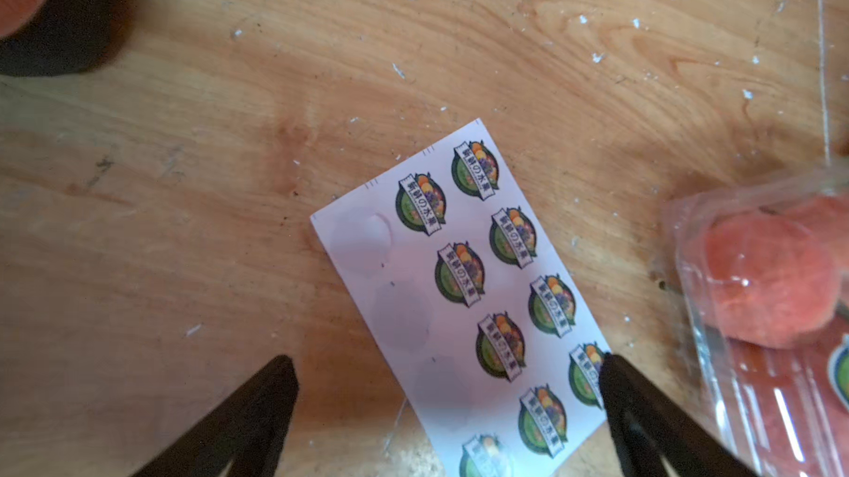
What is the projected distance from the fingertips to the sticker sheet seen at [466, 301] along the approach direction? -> Looks like 2.6 cm.
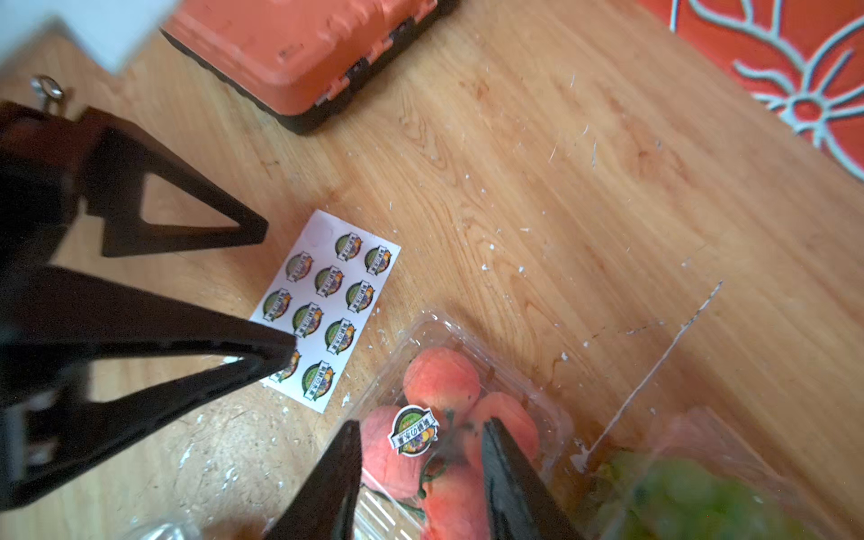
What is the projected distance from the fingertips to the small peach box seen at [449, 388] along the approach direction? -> Looks like 5.8 cm.
